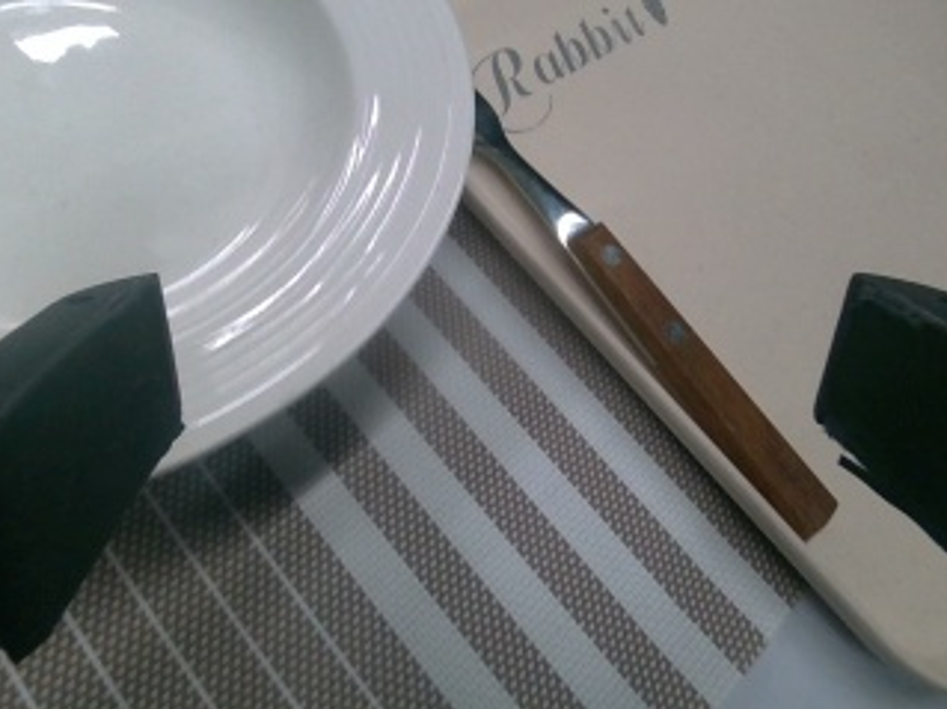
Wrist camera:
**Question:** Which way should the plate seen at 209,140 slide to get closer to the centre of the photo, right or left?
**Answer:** right

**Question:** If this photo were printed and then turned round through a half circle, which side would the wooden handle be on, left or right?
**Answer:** left

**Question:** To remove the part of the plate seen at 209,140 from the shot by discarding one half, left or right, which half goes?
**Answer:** left

